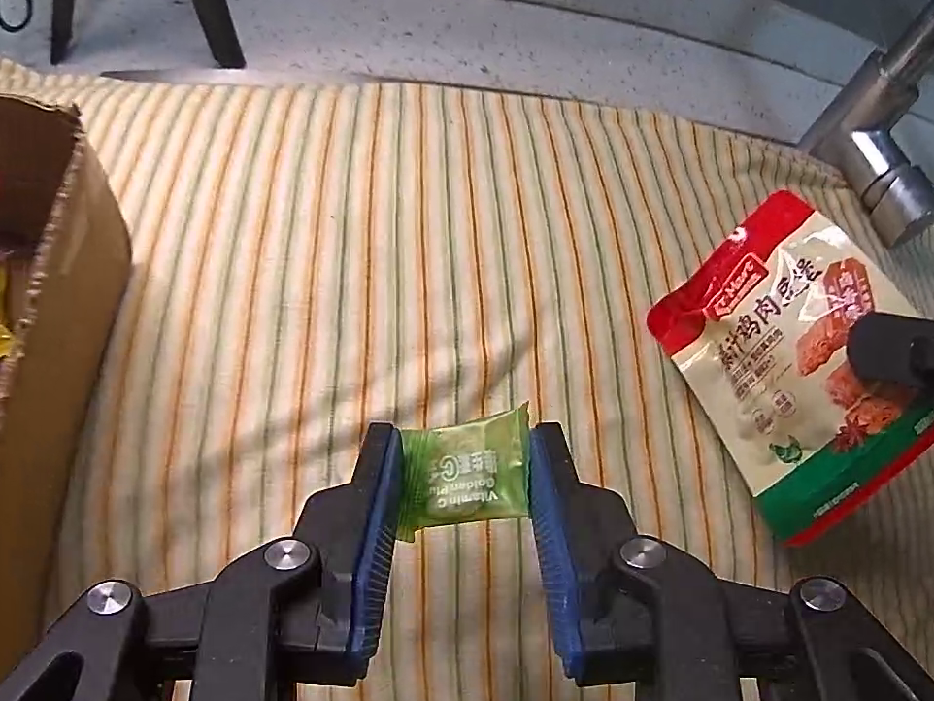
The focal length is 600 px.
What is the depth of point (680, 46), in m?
0.372
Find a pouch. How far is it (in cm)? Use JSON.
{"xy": [777, 358], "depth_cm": 16.5}
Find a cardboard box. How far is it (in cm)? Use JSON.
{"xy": [88, 261], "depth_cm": 13.2}
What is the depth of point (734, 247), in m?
0.182
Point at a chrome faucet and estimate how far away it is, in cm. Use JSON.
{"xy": [932, 23], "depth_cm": 20.3}
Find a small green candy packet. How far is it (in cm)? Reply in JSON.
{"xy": [465, 492], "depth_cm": 12.2}
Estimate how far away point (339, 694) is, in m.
0.130
